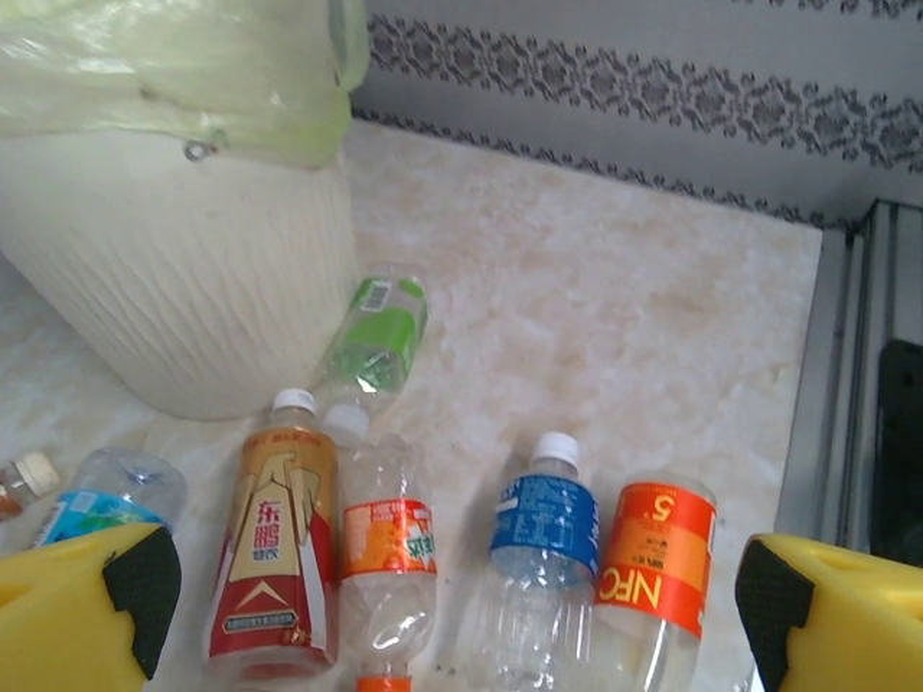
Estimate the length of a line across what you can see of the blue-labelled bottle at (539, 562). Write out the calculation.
Physical size ~ 6.1 cm
Edges: (490, 557), (596, 568)
Size in pixels = sqrt((596 - 490)**2 + (568 - 557)**2) = 107 px
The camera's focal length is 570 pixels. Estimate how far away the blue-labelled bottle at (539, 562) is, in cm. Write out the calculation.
Depth = focal length * physical size / size in pixels = 570 * 6.1 / 107 = 32.5 cm
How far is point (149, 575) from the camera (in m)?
0.086
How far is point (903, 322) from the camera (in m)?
0.485
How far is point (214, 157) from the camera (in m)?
0.288
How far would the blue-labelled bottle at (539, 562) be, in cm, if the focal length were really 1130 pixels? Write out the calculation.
Depth = focal length * physical size / size in pixels = 1130 * 6.1 / 107 = 64.4 cm
